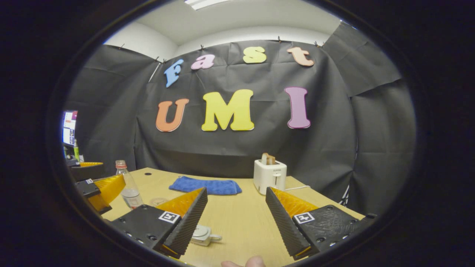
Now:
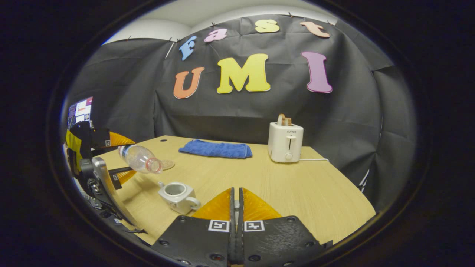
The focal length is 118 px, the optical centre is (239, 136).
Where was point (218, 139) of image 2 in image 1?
[205, 175]
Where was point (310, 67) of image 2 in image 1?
[291, 104]
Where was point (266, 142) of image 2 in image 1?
[251, 176]
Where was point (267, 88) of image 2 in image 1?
[251, 127]
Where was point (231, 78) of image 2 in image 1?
[216, 115]
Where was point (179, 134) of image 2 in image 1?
[162, 167]
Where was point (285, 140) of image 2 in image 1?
[272, 178]
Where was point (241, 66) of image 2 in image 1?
[226, 102]
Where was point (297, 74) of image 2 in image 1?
[279, 111]
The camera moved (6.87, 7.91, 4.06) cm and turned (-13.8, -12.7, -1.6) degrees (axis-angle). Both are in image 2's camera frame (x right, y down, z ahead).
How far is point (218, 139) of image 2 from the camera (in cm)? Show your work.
In image 1: (205, 175)
Lens distortion: too large to triangulate
Depth ≈ 78.4 cm
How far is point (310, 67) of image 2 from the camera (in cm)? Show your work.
In image 1: (291, 104)
Lens distortion: too large to triangulate
Depth ≈ 44.3 cm
